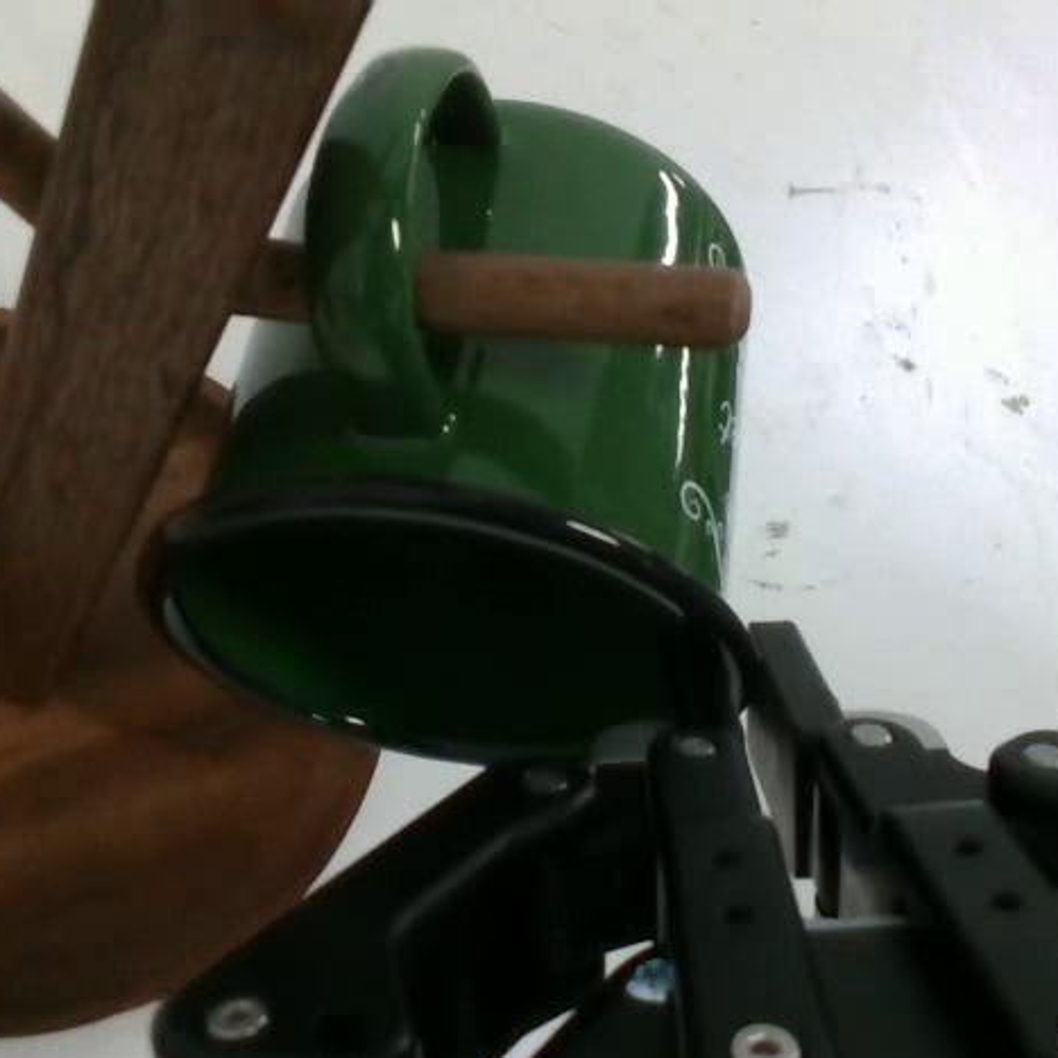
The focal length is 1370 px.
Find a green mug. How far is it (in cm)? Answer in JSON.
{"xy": [404, 578], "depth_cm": 23.2}
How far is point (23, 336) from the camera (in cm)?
18.0
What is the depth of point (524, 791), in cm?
14.3
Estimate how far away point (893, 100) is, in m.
0.517
